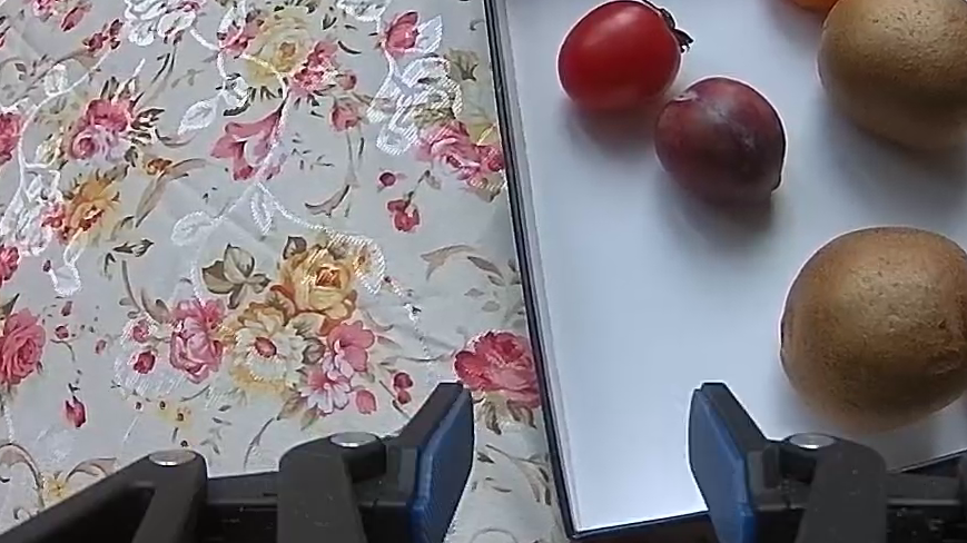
Query: If a divider were set up midway between the dark plum at (720,139) and the kiwi at (881,315), which compartment would the dark plum at (720,139) end up in, from the camera's view: left or right?
Result: left
Query: If you cut the picture in two and binned the half with the kiwi at (881,315), which half, right or left, did you bin?
Result: right
